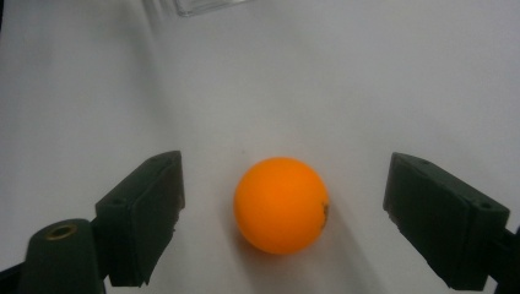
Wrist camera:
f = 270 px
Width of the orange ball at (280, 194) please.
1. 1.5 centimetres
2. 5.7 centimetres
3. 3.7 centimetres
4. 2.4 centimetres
3
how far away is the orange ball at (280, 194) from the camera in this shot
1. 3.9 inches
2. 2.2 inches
1
